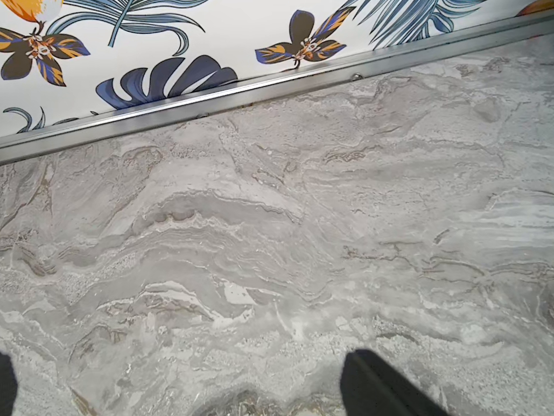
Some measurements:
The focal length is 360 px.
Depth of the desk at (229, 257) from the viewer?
About 42 cm.

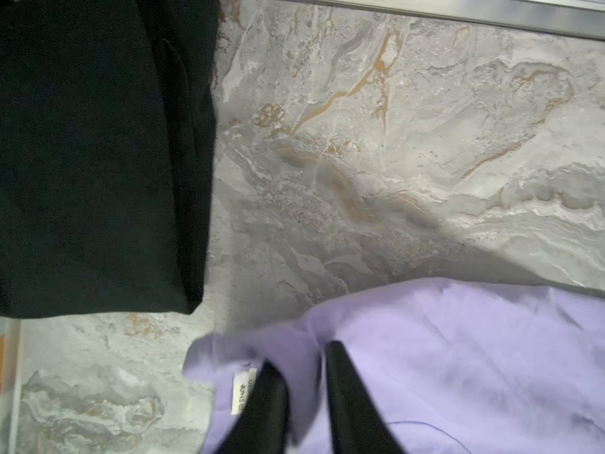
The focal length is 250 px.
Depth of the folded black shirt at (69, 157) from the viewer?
About 16 cm.

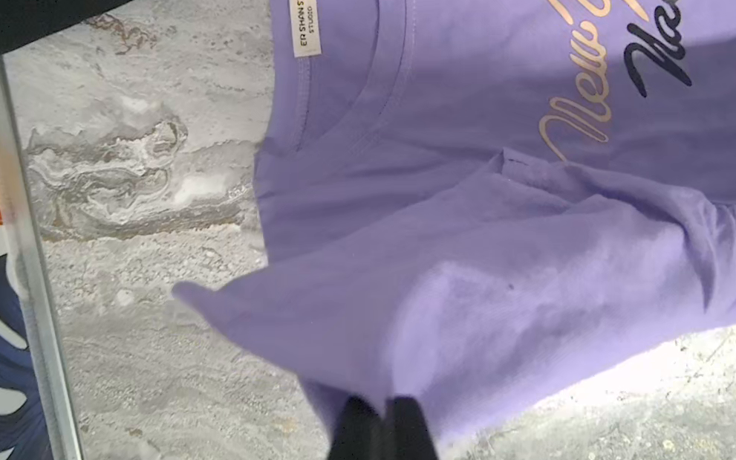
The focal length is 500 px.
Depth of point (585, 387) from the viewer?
About 32 cm.

